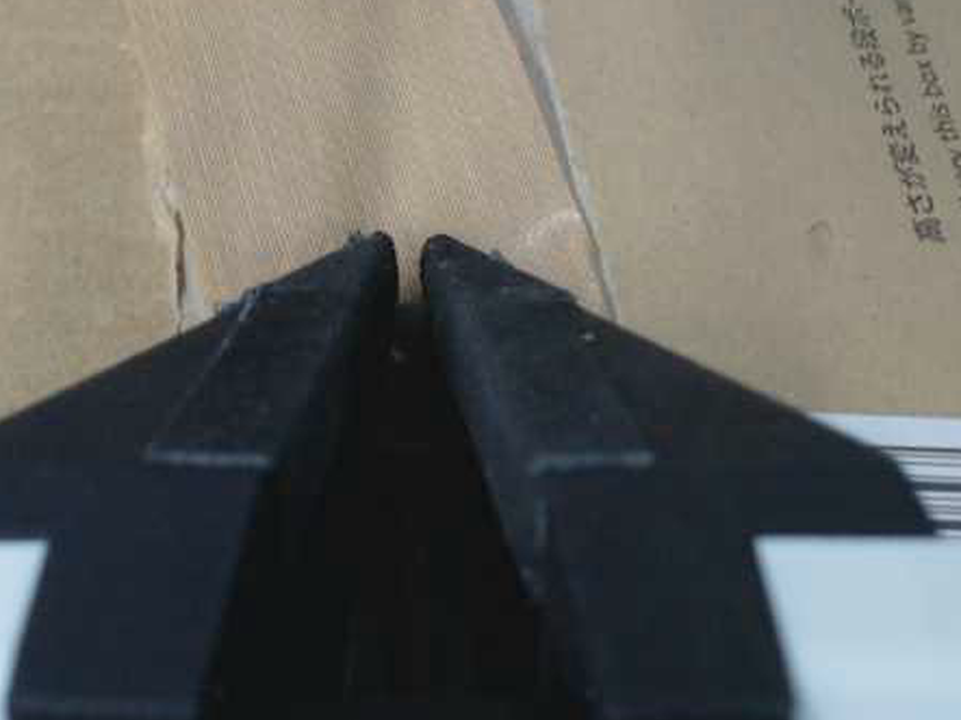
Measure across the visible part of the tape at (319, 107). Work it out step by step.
True size ≈ 5.0 cm
Opposite edges: (168, 179), (534, 95)
Size in the image = sqrt((534 - 168)^2 + (179 - 95)^2) = 376 px
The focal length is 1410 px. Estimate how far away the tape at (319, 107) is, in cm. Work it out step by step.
Depth = focal length * true size / size in the image = 1410 * 5.0 / 376 = 18.8 cm
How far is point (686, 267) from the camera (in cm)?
17.9
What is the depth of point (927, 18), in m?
0.208
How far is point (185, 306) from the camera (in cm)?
17.1
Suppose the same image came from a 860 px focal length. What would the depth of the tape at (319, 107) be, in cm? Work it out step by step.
Depth = focal length * true size / size in the image = 860 * 5.0 / 376 = 11.4 cm
